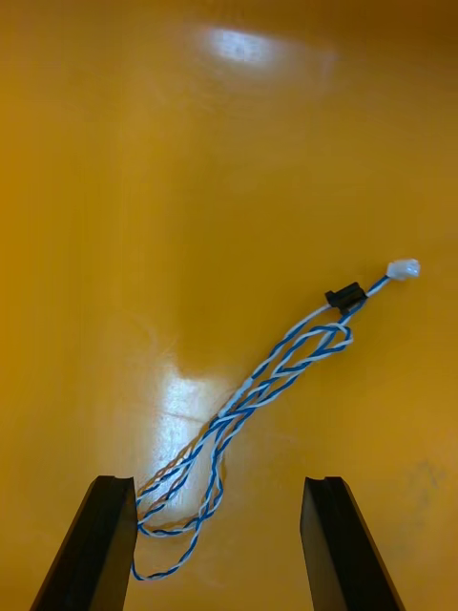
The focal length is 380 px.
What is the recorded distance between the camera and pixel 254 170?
12.1 cm

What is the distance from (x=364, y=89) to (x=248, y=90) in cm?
3.5

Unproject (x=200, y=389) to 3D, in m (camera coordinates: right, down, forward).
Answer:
(-0.008, 0.032, 0.143)

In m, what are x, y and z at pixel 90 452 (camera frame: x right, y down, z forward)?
(-0.055, 0.062, 0.157)

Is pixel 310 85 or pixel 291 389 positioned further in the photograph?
pixel 291 389

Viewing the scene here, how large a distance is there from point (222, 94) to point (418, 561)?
192mm

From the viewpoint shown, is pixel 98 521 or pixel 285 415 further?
pixel 285 415

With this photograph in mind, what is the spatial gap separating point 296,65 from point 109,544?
0.447ft

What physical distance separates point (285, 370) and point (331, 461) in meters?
0.042

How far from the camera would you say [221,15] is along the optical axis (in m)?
0.111

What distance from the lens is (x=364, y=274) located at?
0.125 metres

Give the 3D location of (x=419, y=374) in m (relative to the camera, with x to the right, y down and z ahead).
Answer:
(0.070, 0.024, 0.132)

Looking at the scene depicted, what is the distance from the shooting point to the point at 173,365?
0.142 metres

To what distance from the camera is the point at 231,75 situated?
0.115 meters

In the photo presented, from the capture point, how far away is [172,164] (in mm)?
124

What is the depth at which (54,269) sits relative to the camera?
0.454 ft

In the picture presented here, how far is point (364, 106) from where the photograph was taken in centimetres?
11.3

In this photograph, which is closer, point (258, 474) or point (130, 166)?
point (130, 166)

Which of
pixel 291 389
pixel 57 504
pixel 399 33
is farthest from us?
pixel 57 504

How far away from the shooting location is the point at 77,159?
0.127 m

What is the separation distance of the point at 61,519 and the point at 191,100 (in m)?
0.181

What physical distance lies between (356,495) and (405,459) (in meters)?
0.024

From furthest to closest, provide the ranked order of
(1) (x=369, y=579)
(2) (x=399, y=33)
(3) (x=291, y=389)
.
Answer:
(3) (x=291, y=389), (2) (x=399, y=33), (1) (x=369, y=579)
